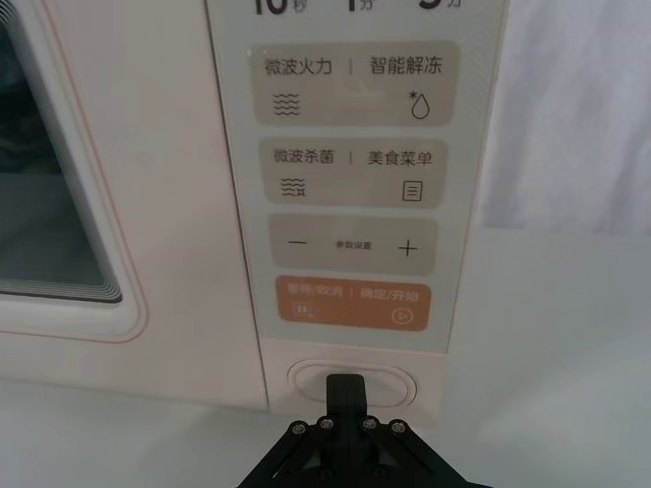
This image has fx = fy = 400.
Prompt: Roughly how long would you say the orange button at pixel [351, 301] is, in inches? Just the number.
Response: 2.3

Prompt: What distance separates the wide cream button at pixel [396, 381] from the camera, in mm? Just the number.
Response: 174

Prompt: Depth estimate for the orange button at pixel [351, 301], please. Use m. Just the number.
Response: 0.153

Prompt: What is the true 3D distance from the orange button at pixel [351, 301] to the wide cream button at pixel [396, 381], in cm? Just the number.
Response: 4.8

